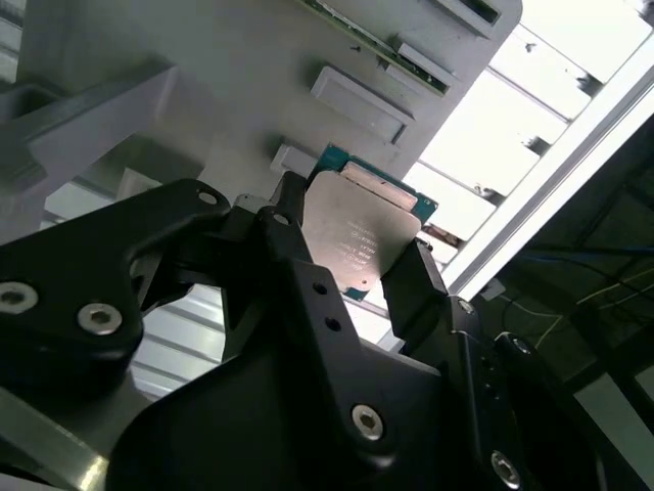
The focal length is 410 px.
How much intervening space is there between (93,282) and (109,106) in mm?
119

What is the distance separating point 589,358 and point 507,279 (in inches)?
21.96

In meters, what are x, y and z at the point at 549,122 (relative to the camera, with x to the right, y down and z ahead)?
(0.132, -0.071, 0.236)

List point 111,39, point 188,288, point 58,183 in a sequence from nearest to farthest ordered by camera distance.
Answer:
point 188,288 < point 58,183 < point 111,39

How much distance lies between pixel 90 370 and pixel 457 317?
0.297 ft

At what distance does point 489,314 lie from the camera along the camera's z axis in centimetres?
140.8

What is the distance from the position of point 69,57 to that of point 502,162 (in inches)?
9.97

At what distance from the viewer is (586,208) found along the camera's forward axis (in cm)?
114.3

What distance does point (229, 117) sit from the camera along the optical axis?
0.229m

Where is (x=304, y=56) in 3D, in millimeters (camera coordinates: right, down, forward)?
(-11, -97, 212)

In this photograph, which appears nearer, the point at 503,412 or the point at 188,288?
the point at 503,412

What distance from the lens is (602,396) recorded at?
1.490 metres

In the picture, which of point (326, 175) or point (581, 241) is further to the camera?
point (581, 241)

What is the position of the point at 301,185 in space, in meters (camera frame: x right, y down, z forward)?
(-0.008, -0.020, 0.141)

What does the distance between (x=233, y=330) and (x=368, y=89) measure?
15.9cm

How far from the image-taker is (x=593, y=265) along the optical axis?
4.100 ft

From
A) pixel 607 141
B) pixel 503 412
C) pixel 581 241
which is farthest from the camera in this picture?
pixel 581 241

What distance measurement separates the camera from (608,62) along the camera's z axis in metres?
0.218

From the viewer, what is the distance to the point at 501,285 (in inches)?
51.75

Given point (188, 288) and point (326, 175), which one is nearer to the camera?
point (188, 288)

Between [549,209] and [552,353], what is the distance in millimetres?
1475

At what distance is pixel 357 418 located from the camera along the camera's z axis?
0.207 feet

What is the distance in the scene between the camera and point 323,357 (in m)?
0.070
